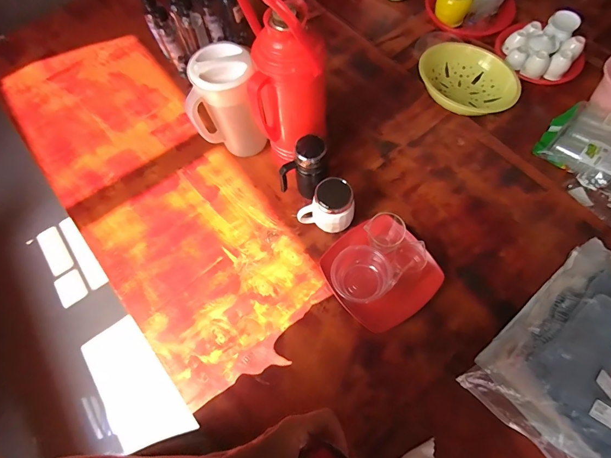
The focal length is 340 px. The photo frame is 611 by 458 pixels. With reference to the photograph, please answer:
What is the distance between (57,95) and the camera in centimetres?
95.2

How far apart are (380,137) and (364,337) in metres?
0.49

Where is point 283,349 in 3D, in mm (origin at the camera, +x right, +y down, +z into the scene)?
(-41, 235, 670)

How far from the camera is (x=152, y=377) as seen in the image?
123.5cm

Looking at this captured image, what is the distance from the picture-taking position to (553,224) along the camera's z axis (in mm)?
738

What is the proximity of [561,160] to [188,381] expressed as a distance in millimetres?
937

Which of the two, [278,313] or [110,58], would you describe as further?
[110,58]

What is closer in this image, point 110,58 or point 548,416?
point 548,416

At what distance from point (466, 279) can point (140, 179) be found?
77.2 centimetres

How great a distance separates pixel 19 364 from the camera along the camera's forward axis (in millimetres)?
1219

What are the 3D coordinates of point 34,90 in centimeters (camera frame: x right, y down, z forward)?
(-75.6, -38.7, 97.5)

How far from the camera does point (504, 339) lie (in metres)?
0.64

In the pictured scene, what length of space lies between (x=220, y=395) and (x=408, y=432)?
0.35 m

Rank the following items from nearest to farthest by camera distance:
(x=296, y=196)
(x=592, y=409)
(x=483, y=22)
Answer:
(x=592, y=409) < (x=296, y=196) < (x=483, y=22)

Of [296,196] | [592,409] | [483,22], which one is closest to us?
[592,409]

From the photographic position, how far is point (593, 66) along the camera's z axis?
915mm

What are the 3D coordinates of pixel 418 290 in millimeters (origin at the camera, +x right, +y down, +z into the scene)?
(224, 122, 673)

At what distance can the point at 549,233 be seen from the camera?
729mm

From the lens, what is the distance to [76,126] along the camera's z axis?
3.006 feet

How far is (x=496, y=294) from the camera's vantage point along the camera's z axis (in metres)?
0.68

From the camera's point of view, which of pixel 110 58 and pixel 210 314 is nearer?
pixel 210 314

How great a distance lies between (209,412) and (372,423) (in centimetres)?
29.8

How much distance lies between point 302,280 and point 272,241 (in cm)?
11.0
